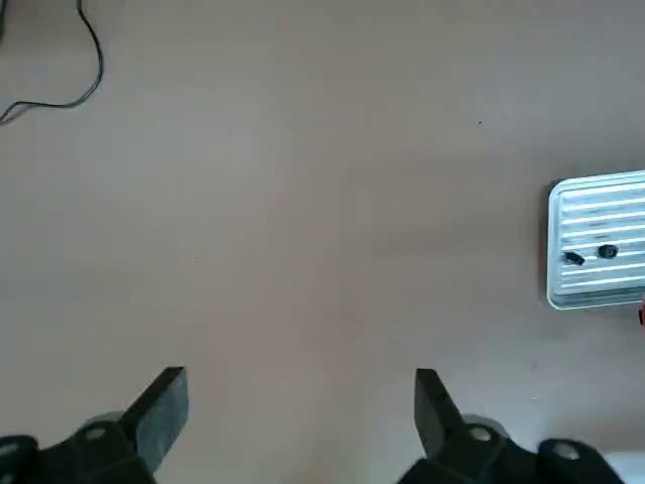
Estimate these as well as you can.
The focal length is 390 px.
Query: Distance between the tray at (599, 240) and the spot at pixel (162, 344) please
Measure in millimetres.
Result: 689 mm.
Query: How far is the spot at pixel (358, 62) from where the picture was taken in millimetres?
Result: 525 mm.
Query: Please compare the spot at pixel (48, 164) and the spot at pixel (589, 417) and say which is nearer to the camera.
Result: The spot at pixel (48, 164).
Query: How far away does the tray at (599, 240) sit from the point where this was shot in millimetres?
Result: 576 mm.
